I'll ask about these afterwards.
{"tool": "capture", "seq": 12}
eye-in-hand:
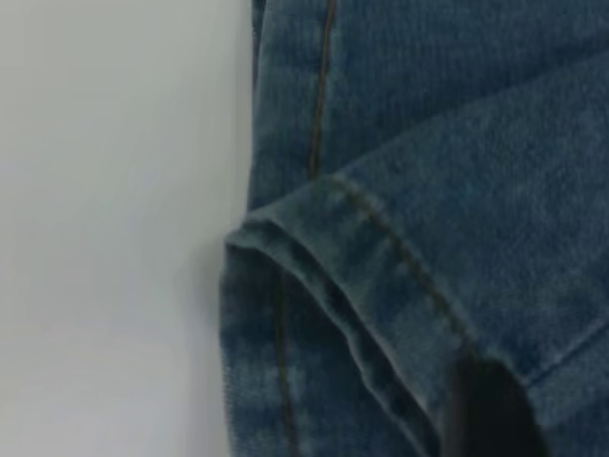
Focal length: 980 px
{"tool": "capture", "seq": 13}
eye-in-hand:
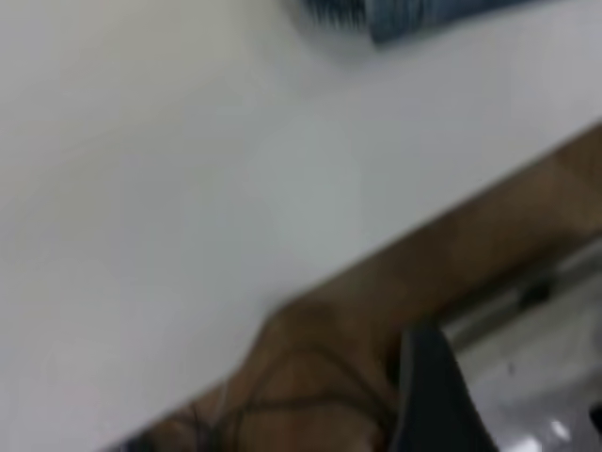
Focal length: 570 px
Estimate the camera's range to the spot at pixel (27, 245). 0.389m.
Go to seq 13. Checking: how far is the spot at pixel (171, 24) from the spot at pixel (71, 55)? 0.071m.
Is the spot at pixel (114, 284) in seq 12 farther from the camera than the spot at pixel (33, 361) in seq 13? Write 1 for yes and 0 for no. 0
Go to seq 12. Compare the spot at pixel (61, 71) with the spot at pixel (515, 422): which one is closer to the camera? The spot at pixel (515, 422).
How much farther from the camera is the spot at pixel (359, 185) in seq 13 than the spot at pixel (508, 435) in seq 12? 0.292m.
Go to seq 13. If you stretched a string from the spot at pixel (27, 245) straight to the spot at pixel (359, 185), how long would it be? 0.227m.
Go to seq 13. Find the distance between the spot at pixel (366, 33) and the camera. 0.409m.
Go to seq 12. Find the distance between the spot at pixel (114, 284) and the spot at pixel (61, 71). 0.054m.
